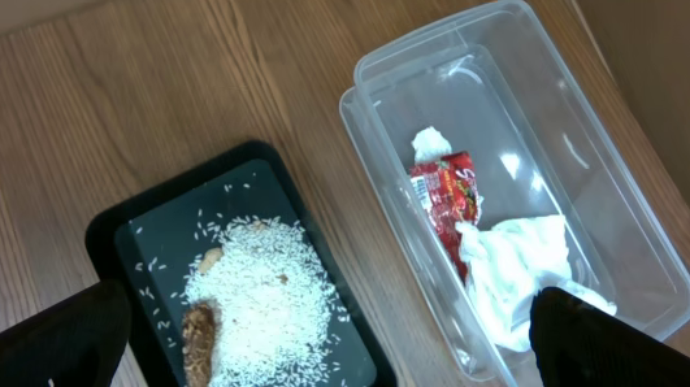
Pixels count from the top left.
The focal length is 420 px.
Distance between end-effector fingertips and the black tray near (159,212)?
a) 0.647 m
b) 2.138 m
c) 0.356 m
d) 1.176 m
c
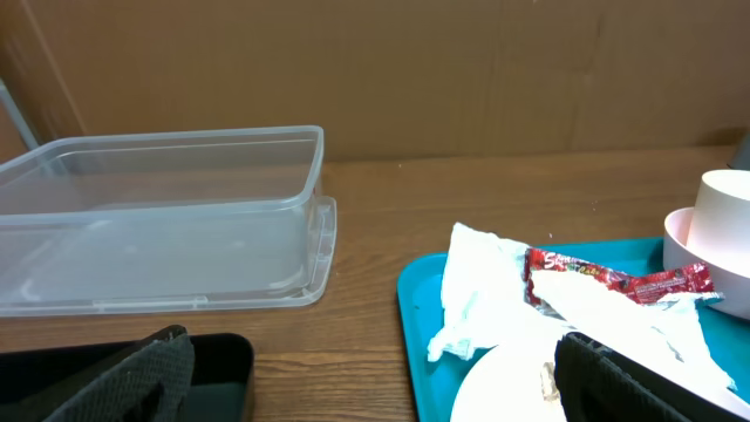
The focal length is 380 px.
Distance between end-effector fingertips and the red wrapper?
a) 0.290 m
b) 0.136 m
c) 0.064 m
d) 0.030 m
a
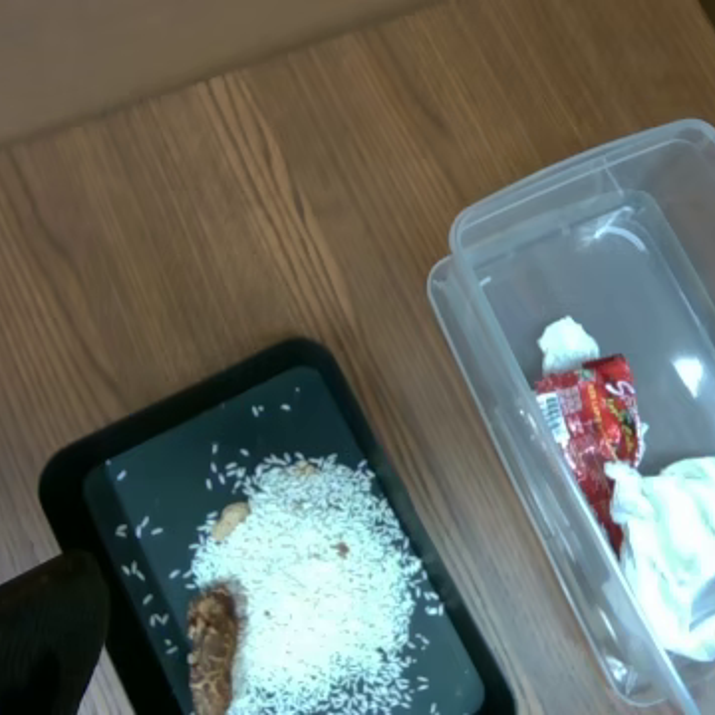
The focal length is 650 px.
Distance between end-effector fingertips and the black tray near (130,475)?
a) 0.355 m
b) 0.565 m
c) 0.898 m
a
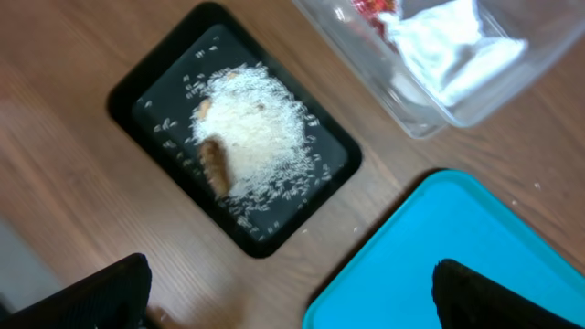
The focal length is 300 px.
Distance between end-effector fingertips and the black tray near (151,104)?
a) 0.114 m
b) 0.354 m
c) 0.201 m
d) 0.625 m
b
